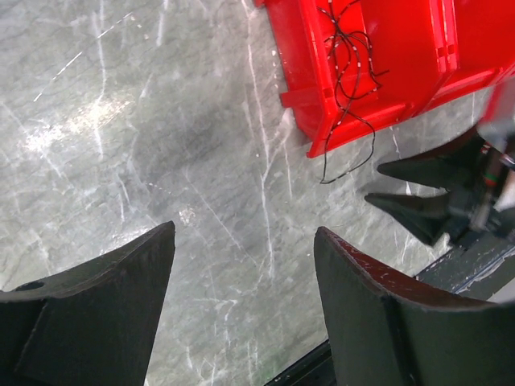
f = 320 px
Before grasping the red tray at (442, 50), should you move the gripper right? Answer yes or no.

yes

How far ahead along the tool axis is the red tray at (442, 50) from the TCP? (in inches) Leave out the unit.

6.9

